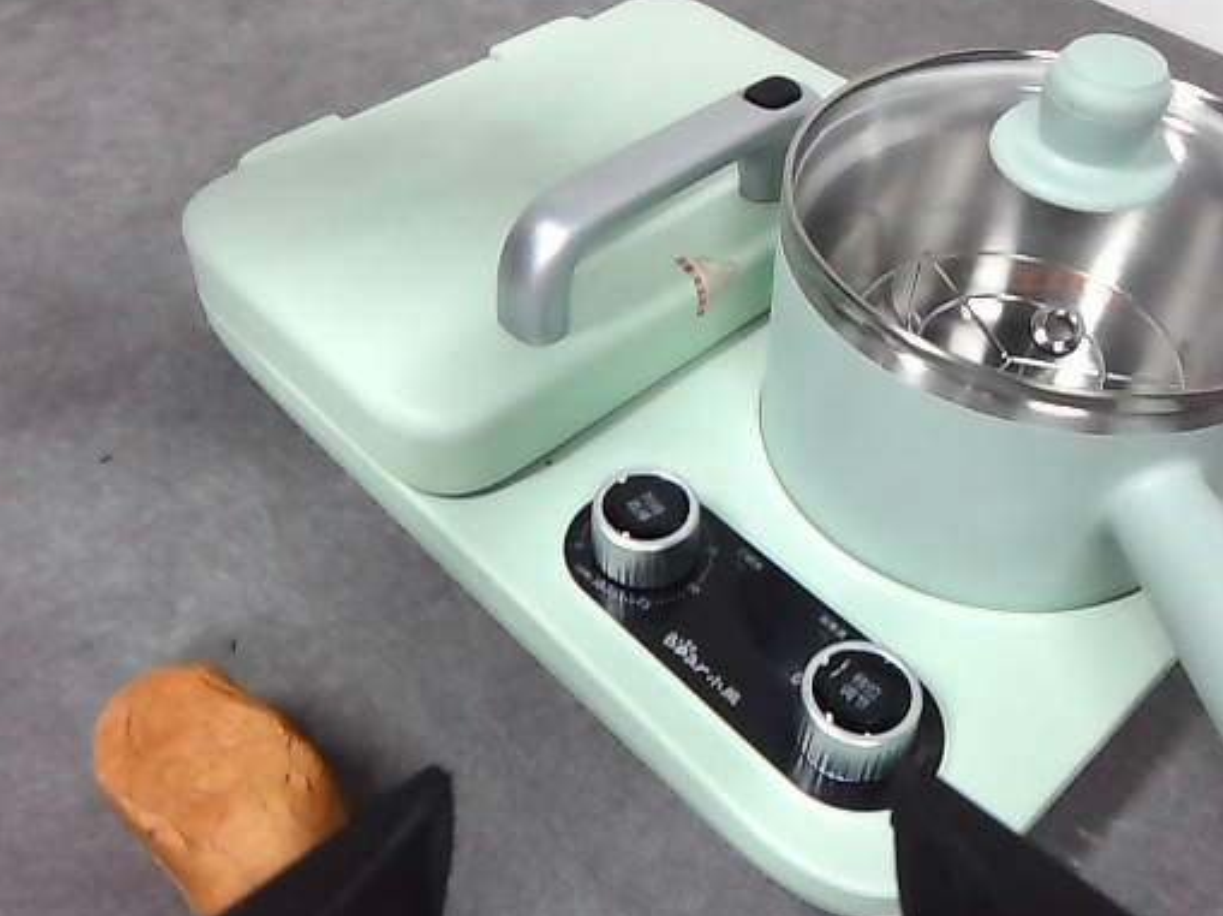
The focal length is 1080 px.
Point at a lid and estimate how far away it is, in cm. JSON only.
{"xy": [1070, 241], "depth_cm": 33.4}
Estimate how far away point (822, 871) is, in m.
0.282
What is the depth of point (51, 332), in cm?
47.5
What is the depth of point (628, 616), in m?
0.324
